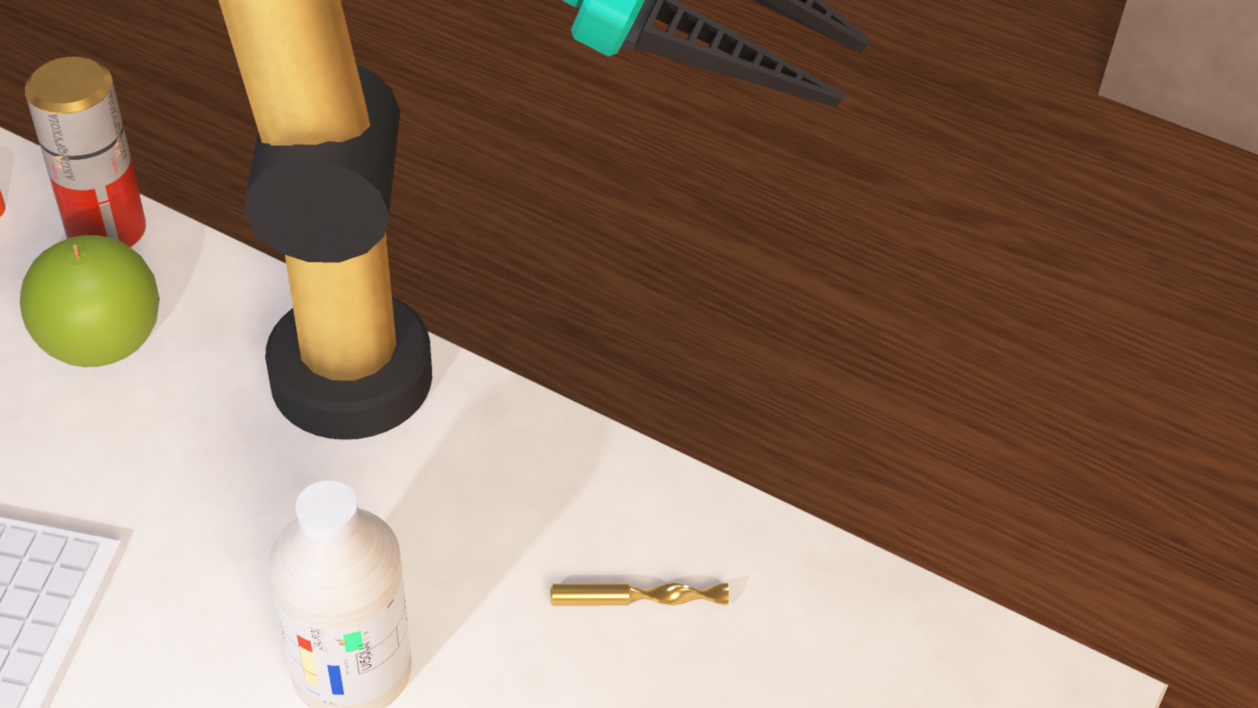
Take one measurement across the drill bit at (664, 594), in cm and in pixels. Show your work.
True size ~ 10.2 cm
Edges: (550, 594), (728, 594)
Size in the image = 728 - 550 = 178 px
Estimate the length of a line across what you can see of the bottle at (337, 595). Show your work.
True size ~ 6.5 cm
Edges: (275, 602), (403, 589)
Size in the image = sqrt((403 - 275)**2 + (602 - 589)**2) = 129 px
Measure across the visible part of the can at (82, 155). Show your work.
True size ~ 5.2 cm
Edges: (46, 165), (127, 144)
Size in the image = sqrt((127 - 46)**2 + (165 - 144)**2) = 84 px
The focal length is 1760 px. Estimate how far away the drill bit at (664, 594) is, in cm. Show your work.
Depth = focal length * true size / size in the image = 1760 * 10.2 / 178 = 100.9 cm
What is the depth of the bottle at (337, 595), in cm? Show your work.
Depth = focal length * true size / size in the image = 1760 * 6.5 / 129 = 88.7 cm
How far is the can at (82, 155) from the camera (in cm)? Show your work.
Depth = focal length * true size / size in the image = 1760 * 5.2 / 84 = 109.0 cm
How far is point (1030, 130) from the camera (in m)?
2.555
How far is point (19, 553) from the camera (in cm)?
100.2
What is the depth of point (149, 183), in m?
2.416
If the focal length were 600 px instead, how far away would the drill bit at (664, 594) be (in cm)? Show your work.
Depth = focal length * true size / size in the image = 600 * 10.2 / 178 = 34.4 cm
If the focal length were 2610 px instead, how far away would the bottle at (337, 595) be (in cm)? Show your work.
Depth = focal length * true size / size in the image = 2610 * 6.5 / 129 = 131.5 cm
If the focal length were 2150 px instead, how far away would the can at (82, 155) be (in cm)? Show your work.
Depth = focal length * true size / size in the image = 2150 * 5.2 / 84 = 133.1 cm
